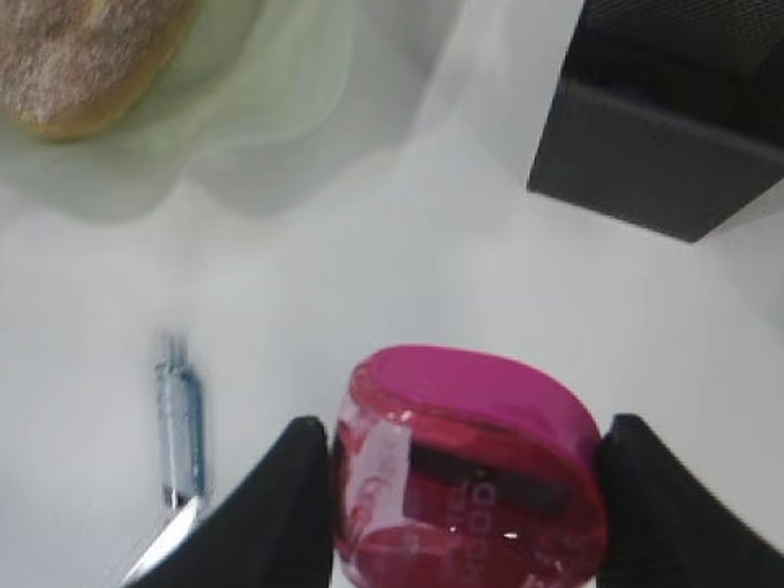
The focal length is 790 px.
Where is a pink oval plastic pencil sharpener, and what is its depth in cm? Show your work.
Location: (468, 481)
Endpoints: (334, 481), (598, 481)
Apparent size = 598 - 334 = 264 px
Real size ~ 3.5 cm
Distance from the camera = focal length * real size / apparent size = 790 * 3.5 / 264 = 10.5 cm
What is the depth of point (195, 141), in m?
0.32
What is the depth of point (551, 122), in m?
0.25
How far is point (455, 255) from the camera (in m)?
0.32
